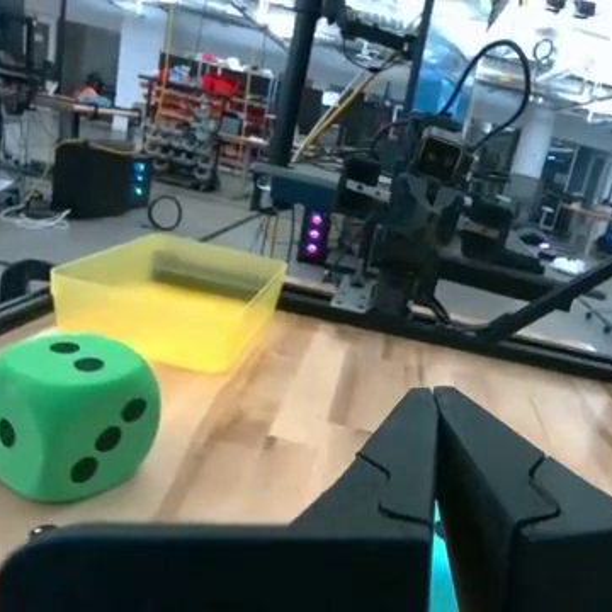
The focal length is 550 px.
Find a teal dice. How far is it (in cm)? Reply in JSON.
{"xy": [67, 398], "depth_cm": 30.7}
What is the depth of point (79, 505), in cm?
33.0
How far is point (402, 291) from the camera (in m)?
0.764
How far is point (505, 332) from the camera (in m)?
0.769
